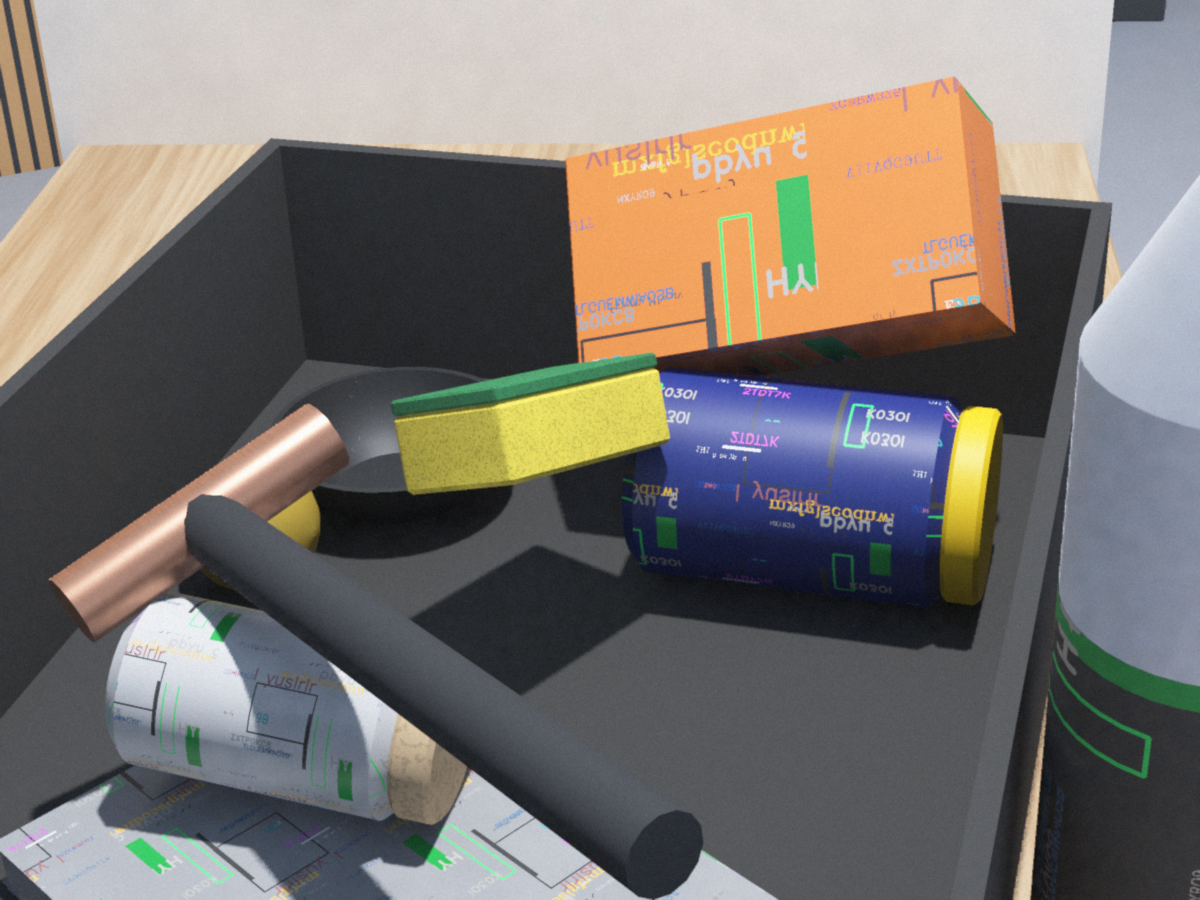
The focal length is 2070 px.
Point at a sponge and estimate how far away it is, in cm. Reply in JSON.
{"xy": [530, 424], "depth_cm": 75.8}
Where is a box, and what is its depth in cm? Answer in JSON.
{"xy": [795, 237], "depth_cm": 83.4}
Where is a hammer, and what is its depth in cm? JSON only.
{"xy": [380, 650], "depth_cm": 61.7}
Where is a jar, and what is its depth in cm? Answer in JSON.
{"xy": [266, 715], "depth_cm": 69.1}
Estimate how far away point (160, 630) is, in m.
0.707
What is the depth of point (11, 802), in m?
0.765
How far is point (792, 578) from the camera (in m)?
0.832
